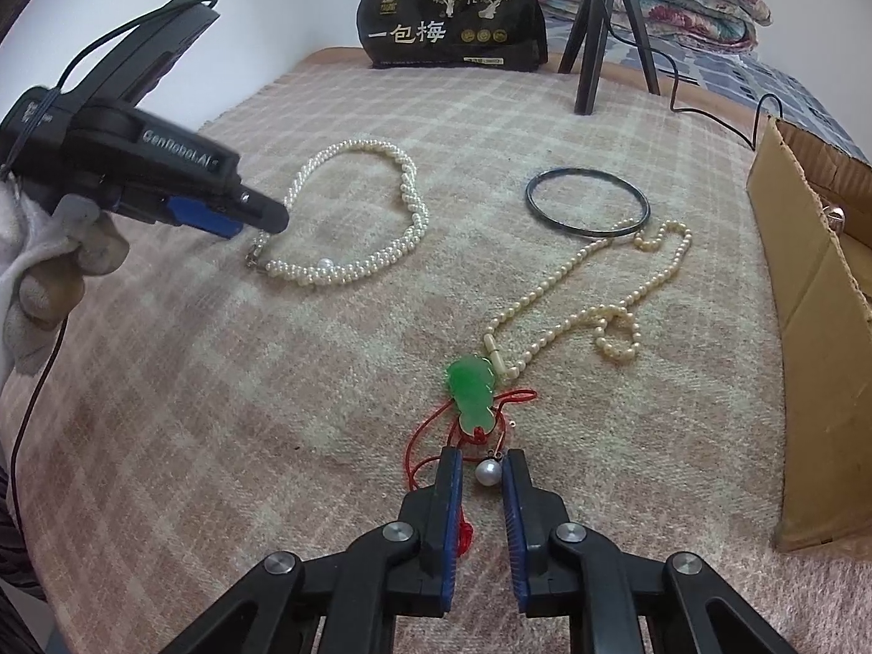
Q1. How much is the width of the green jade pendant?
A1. 0.6 inches

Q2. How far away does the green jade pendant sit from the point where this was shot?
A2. 5.3 inches

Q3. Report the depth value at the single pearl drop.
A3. 4.7 inches

